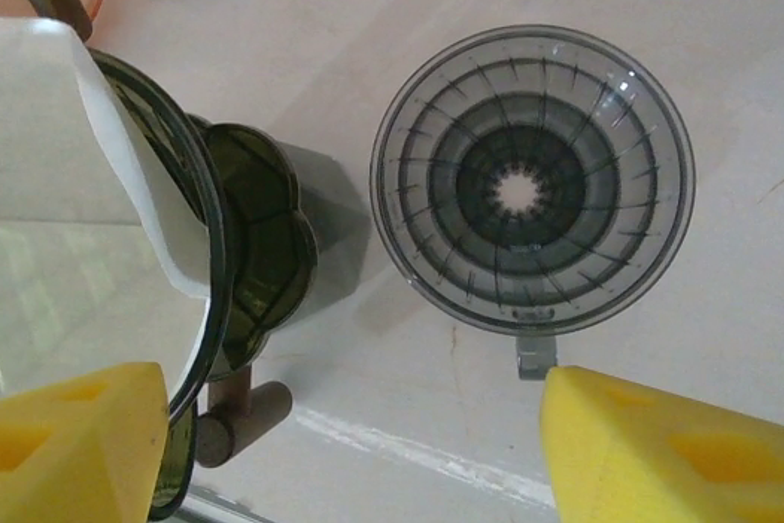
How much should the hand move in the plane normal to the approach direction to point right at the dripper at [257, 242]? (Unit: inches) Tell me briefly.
Move 1.3 inches to the left and 1.4 inches down.
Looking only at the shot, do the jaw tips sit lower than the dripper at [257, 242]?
Yes.
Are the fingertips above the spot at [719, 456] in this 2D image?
Yes.
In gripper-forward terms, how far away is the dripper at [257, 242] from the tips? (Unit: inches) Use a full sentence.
The forward offset of the dripper at [257, 242] from the gripper's fingertips along the gripper's axis is 4.0 inches.
